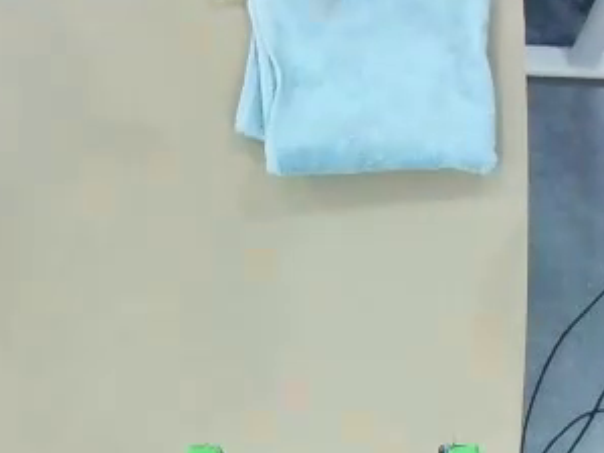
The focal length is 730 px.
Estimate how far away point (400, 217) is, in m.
0.489
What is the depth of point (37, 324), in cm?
52.8
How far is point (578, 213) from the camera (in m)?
1.323
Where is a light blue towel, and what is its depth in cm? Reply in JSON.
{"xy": [370, 77], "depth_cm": 47.3}
